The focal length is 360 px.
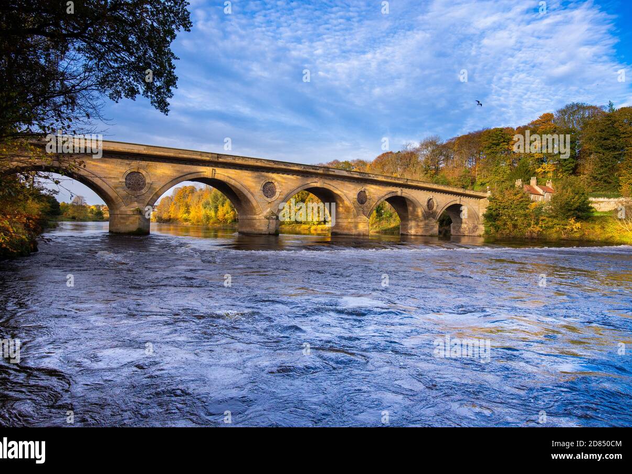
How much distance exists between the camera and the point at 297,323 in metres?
5.27

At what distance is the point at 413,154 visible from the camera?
77.4 meters

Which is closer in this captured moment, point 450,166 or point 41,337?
point 41,337

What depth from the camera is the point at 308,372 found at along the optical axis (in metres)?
3.46

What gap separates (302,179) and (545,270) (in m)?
24.0

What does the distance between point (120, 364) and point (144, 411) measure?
1.10 meters

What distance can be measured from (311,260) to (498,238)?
36.4m

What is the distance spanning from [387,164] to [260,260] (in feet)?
230

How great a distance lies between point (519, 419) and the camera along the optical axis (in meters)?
2.66

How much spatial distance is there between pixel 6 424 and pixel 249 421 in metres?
1.58

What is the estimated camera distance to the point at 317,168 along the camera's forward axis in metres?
34.7

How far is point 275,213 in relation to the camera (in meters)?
32.6

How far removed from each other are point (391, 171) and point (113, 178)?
58.5m

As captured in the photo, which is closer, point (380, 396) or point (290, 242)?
point (380, 396)

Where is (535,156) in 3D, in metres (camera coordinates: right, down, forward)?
(38.41, -14.07, 64.09)

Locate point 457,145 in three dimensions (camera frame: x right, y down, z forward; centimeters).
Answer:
(3045, -1964, 7824)

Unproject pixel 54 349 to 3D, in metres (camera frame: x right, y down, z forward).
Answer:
(-2.79, 1.20, 3.77)

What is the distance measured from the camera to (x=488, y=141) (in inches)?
2785

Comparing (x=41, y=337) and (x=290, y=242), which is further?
(x=290, y=242)

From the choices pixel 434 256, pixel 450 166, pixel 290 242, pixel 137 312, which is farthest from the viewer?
pixel 450 166

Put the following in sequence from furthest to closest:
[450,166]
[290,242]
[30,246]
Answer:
[450,166] → [290,242] → [30,246]

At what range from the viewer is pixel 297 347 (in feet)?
13.8

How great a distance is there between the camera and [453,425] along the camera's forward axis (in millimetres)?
2551
